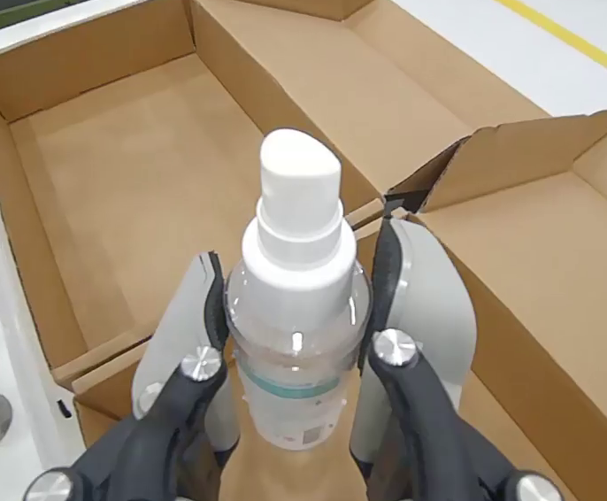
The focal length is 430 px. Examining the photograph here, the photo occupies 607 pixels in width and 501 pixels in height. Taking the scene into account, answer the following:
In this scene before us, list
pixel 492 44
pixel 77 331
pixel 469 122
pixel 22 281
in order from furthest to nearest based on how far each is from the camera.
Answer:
1. pixel 492 44
2. pixel 469 122
3. pixel 77 331
4. pixel 22 281

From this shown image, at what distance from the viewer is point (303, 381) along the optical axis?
110 mm

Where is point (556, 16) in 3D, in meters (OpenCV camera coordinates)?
(0.930, -0.869, 1.488)

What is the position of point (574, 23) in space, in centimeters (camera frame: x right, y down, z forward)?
(98.4, -83.1, 146.1)

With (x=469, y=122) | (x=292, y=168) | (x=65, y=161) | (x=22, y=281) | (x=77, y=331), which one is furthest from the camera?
(x=469, y=122)

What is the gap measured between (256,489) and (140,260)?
0.179m

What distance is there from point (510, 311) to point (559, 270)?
6.1 cm

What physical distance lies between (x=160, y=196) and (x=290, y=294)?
0.285 m

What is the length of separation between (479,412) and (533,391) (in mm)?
41

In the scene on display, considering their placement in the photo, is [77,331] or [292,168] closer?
[292,168]

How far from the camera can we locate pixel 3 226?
0.237 m

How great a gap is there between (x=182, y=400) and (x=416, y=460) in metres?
0.044

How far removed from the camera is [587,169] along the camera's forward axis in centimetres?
34.1

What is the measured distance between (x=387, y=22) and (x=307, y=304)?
0.491 m

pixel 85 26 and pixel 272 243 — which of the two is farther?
pixel 85 26

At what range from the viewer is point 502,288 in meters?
0.225

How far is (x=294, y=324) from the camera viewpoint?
9.9 centimetres

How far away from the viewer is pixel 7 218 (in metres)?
0.259

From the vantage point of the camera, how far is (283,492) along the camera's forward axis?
0.233m

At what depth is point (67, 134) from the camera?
388 mm

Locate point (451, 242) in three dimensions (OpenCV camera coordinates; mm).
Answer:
(83, -5, 240)

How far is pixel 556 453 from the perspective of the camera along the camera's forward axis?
0.737 ft

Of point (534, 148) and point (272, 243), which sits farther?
point (534, 148)
